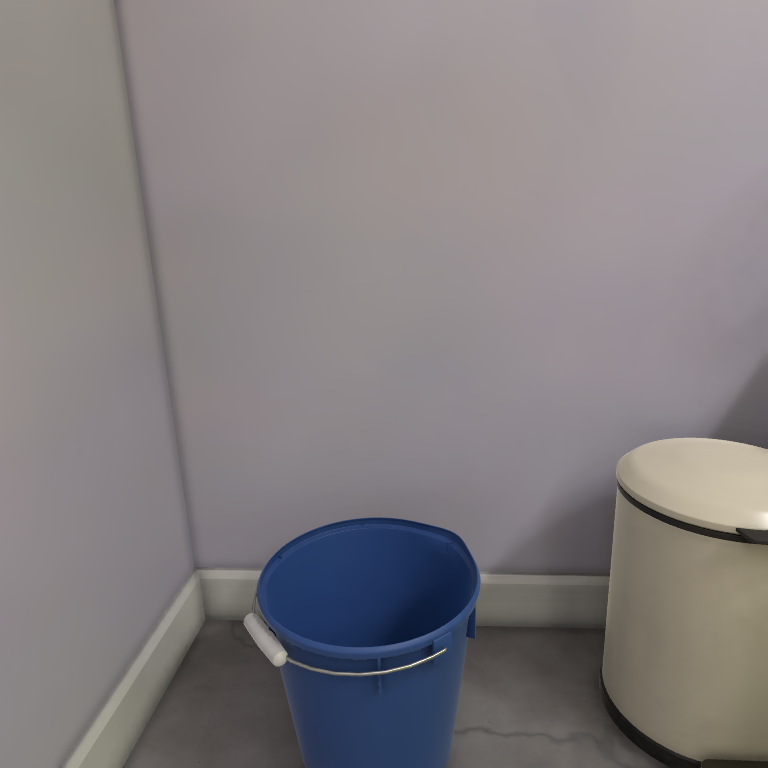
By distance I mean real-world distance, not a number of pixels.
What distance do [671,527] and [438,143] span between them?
1.929 ft

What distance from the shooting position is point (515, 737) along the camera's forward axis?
0.80 m

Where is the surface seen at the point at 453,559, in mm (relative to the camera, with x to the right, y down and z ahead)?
(96, 242, 802)

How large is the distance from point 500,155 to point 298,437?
53.2 cm

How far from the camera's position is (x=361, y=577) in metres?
0.88

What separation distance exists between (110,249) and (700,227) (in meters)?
0.82

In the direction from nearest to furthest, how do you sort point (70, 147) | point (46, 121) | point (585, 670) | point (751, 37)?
point (46, 121), point (70, 147), point (751, 37), point (585, 670)

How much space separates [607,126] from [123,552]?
89.4 cm

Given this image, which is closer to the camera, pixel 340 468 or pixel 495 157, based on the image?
pixel 495 157

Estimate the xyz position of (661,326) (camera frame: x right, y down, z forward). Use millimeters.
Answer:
(415, -86, 869)

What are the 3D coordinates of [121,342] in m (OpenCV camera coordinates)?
(-0.367, -0.058, 0.814)

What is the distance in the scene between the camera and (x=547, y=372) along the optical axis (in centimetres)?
90.1

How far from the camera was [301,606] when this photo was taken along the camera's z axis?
826 millimetres

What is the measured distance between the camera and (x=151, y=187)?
87.1 centimetres

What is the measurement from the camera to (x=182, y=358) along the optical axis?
94.2 cm

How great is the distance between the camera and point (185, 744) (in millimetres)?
808

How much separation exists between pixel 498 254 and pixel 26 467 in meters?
0.66

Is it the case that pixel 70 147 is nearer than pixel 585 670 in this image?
Yes

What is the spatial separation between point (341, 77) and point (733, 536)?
0.76 metres

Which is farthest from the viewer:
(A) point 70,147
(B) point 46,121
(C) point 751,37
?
(C) point 751,37

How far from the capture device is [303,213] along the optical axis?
864 mm

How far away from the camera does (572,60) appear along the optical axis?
0.78 meters

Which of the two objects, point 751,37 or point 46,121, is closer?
point 46,121
